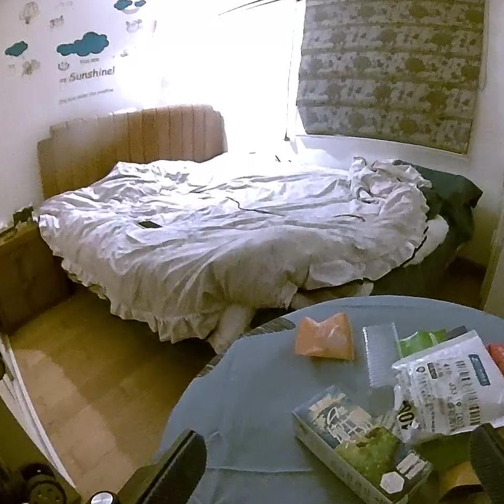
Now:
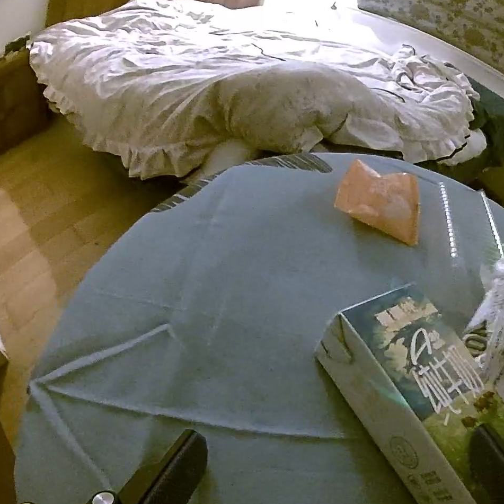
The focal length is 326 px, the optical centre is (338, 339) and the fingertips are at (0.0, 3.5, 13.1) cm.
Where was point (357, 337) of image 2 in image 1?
[300, 420]
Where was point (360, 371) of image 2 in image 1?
[310, 435]
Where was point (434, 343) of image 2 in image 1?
[340, 412]
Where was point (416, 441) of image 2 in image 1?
[336, 460]
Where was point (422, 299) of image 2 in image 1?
[336, 393]
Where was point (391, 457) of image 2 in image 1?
[337, 474]
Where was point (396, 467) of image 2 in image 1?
[341, 479]
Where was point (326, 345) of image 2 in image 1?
[295, 428]
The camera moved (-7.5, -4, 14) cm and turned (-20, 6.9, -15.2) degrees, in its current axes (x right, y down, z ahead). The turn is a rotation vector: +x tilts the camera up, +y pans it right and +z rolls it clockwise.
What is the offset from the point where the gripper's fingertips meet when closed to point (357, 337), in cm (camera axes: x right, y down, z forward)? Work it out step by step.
In image 1: (300, 420)
Lens distortion: small
With the camera's turn undone = (300, 420) rotated by (20, -6.9, 15.2) degrees = (256, 288)
Disparity in x = 256 − 357 = -101 px
Pixels from centre = 256 − 338 = -82 px
Depth = (focal length × move right − pixels from centre × move ahead) ÷ disparity = (326 × (-7.5) − (-82) × 14) ÷ (-101) = (-2445 − (-1148)) ÷ (-101) = -1297 ÷ (-101) = 12.8 cm
Right of the camera = (x − centre x) × depth ÷ focal length = (357 − 338) × 12.8 ÷ 326 = 0.7 cm
Down from the camera = (y − centre y) × depth ÷ focal length = (337 − 339) × 12.8 ÷ 326 = -0.1 cm
Offset = (right, down, depth) − fingertips = (0.7, -0.1, 12.8) − (0.0, 3.5, 13.1) = (0.7, -3.6, -0.3) cm
Between the fingers? no
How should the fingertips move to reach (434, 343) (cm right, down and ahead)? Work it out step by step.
In image 1: (340, 412)
Lens distortion: small
With the camera's turn undone = (340, 412) rotated by (20, -6.9, 15.2) degrees = (297, 291)
Disparity in x = 297 − 434 = -137 px
Pixels from centre = 297 − 338 = -41 px
Depth = (focal length × move right − pixels from centre × move ahead) ÷ disparity = (326 × (-7.5) − (-41) × 14) ÷ (-137) = (-2445 − (-574)) ÷ (-137) = -1871 ÷ (-137) = 13.7 cm
Right of the camera = (x − centre x) × depth ÷ focal length = (434 − 338) × 13.7 ÷ 326 = 4.0 cm
Down from the camera = (y − centre y) × depth ÷ focal length = (343 − 339) × 13.7 ÷ 326 = 0.2 cm
Offset = (right, down, depth) − fingertips = (4.0, 0.2, 13.7) − (0.0, 3.5, 13.1) = (4.0, -3.3, 0.6) cm
Between the fingers? no
